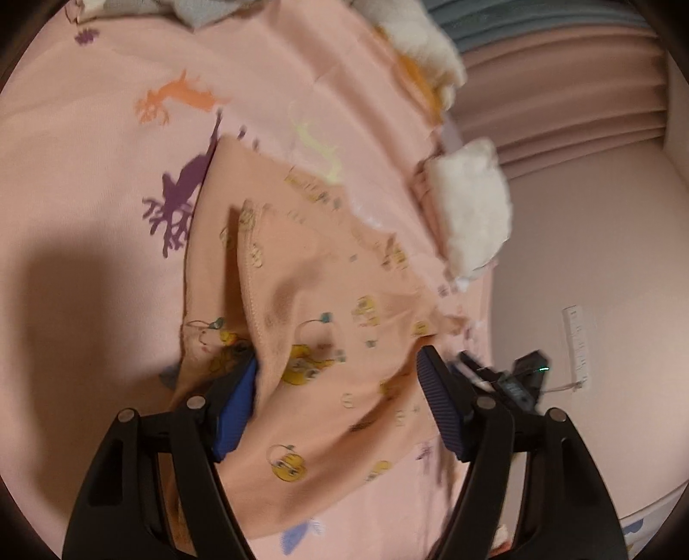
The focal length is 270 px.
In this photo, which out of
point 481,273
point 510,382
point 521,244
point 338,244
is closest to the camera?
point 338,244

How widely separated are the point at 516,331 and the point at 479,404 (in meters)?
1.303

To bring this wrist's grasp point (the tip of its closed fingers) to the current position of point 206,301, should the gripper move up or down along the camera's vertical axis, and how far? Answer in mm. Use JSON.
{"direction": "up", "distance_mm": 25}

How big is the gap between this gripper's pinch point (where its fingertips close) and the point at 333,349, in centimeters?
4.7

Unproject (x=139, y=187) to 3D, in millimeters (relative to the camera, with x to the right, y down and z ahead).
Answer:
(-107, -49, 100)

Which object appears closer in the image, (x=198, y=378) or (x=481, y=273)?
(x=198, y=378)

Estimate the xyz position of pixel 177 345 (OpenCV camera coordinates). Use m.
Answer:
(-0.080, 0.030, 0.105)

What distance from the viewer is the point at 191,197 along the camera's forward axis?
12.8cm

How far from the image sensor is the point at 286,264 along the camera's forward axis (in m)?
0.161

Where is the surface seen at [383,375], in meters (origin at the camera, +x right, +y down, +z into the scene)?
(0.035, 0.086, 0.230)

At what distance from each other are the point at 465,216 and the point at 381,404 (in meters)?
0.373

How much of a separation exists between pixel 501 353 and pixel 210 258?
1323 mm

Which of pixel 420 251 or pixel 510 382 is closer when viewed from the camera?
pixel 510 382

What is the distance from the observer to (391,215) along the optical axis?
13.71 inches

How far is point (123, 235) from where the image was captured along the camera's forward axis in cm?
9.1

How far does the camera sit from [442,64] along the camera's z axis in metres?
0.404

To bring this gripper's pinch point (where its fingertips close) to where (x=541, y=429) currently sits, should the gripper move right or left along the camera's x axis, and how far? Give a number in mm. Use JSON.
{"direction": "right", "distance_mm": 64}

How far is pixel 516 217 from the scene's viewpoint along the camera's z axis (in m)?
1.273

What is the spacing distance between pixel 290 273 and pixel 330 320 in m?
0.042

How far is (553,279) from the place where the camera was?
103.4 centimetres

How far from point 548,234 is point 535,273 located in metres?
0.250

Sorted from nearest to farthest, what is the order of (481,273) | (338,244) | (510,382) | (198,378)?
(198,378) → (338,244) → (510,382) → (481,273)

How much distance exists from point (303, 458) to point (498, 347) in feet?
4.138

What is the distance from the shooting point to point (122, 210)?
0.301ft

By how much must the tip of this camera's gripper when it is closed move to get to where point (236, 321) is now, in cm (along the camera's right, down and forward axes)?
(-5.8, -1.4, 0.2)

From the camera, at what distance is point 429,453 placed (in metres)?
0.285

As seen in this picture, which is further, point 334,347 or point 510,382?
point 510,382
